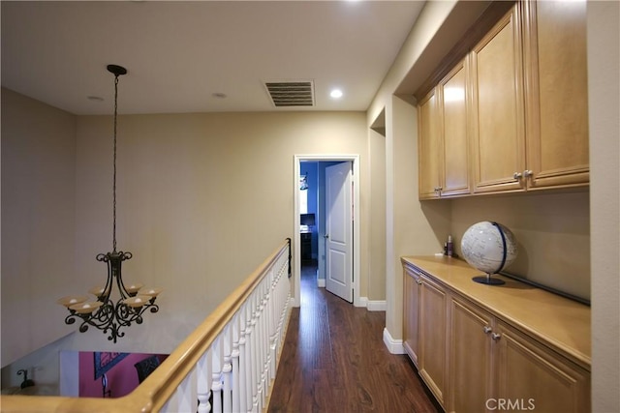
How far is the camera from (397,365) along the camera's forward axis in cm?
227

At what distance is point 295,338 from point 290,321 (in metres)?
0.45

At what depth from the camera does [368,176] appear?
3.70 metres

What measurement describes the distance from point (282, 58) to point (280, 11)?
590mm

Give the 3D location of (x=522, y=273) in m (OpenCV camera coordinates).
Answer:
(1.37, 0.43, 1.65)

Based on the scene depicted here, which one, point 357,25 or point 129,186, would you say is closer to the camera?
point 357,25

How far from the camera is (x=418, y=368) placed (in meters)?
2.01

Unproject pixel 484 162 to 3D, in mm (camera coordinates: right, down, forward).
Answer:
(1079, -269, 1578)

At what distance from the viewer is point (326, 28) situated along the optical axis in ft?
6.66

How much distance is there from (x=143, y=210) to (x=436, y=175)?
12.8 ft

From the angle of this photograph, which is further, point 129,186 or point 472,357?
point 129,186

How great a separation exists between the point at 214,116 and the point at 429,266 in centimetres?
346

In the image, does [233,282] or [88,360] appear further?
[88,360]

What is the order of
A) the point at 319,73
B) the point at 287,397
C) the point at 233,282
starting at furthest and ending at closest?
the point at 233,282, the point at 319,73, the point at 287,397

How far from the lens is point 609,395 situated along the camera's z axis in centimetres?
69

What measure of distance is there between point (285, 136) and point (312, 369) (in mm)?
2917

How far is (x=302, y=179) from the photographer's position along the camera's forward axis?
7.47 m

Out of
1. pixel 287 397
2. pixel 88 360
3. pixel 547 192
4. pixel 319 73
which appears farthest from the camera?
pixel 88 360

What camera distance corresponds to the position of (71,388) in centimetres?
410

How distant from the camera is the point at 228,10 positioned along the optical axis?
184cm

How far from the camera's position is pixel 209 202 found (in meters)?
3.78

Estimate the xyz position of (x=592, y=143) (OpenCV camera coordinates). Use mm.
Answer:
(795, -177, 721)

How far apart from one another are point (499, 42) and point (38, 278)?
17.3ft
